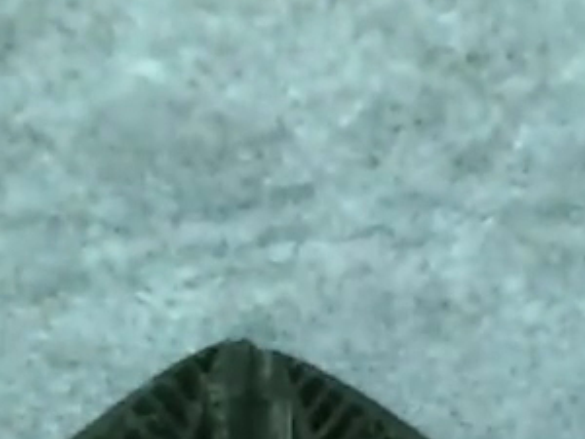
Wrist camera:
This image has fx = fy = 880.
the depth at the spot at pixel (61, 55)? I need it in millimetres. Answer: 115
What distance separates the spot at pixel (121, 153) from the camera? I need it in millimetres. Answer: 116
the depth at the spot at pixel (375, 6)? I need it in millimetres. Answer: 111
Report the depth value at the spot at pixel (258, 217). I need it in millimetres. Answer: 116
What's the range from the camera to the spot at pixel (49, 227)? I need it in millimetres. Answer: 118
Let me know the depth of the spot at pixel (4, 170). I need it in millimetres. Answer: 117
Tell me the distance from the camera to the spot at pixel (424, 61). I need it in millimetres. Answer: 111
